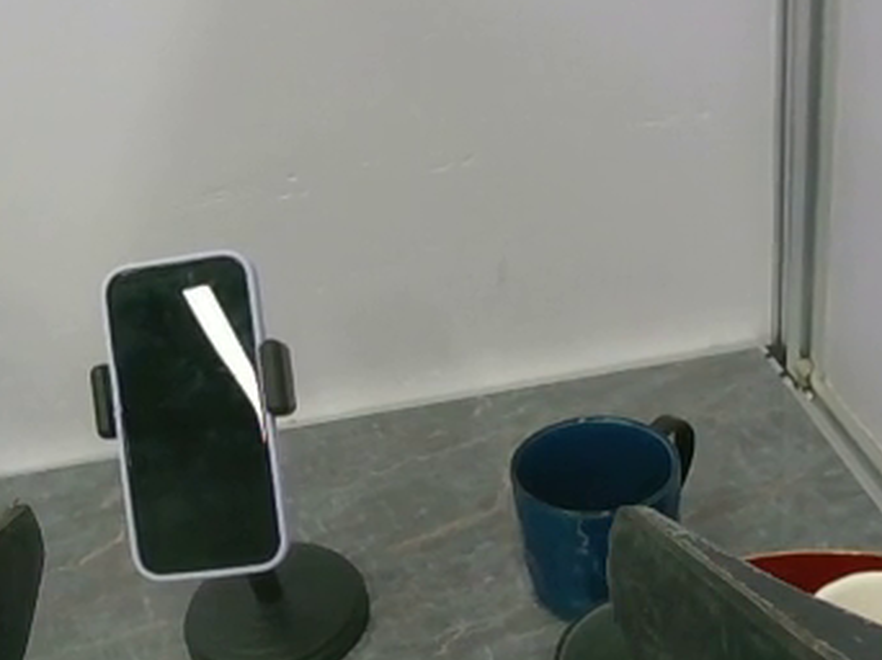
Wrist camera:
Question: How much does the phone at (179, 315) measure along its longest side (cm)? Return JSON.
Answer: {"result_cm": 14.6}

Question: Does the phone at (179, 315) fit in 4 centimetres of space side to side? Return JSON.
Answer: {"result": false}

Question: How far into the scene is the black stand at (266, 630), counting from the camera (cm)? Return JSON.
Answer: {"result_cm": 58.2}

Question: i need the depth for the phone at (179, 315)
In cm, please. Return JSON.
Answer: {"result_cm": 46.7}

